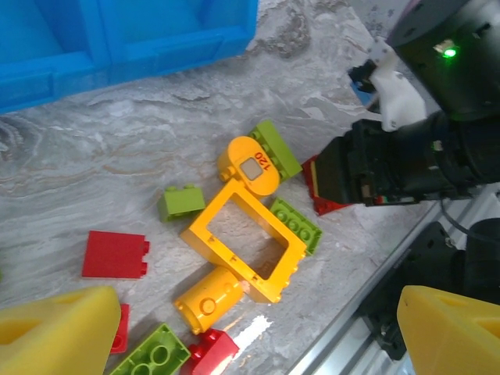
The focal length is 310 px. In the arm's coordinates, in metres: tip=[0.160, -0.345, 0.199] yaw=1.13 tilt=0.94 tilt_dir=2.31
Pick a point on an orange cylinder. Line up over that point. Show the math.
Orange cylinder: at (207, 301)
Spot straight below the gripper: (153, 311)
Offset right in the image: about 0.034 m
Offset up in the image: about 0.008 m
Image right, in the arm's axes = (cos(yaw), sin(yaw)) = (cos(1.13), sin(1.13)) = (0.427, 0.904)
Image up, in the arm's axes = (-sin(yaw), cos(yaw)) = (-0.904, 0.427)
Move = offset right * image right + offset up * image up = 0.034 * (0.427, 0.904) + 0.008 * (-0.904, 0.427) = (0.007, 0.034) m
New position = tip + move = (0.160, -0.345) + (0.007, 0.034) = (0.167, -0.311) m
Length of the move = sqrt(0.007^2 + 0.034^2) = 0.035 m
Already lined up (within 0.02 m)? 0.035 >= 0.02, so no
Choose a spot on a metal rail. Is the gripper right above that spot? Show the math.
Metal rail: at (341, 330)
Spot straight below the gripper: (153, 311)
Offset right in the image: about 0.190 m
Offset up in the image: about -0.016 m
Image right, in the arm's axes = (cos(yaw), sin(yaw)) = (cos(1.13), sin(1.13)) = (0.427, 0.904)
Image up, in the arm's axes = (-sin(yaw), cos(yaw)) = (-0.904, 0.427)
Move = offset right * image right + offset up * image up = 0.190 * (0.427, 0.904) + (-0.016) * (-0.904, 0.427) = (0.096, 0.165) m
New position = tip + move = (0.160, -0.345) + (0.096, 0.165) = (0.256, -0.180) m
Length of the move = sqrt(0.096^2 + 0.165^2) = 0.191 m
Lined up (within 0.02 m)? 0.191 >= 0.02, so no
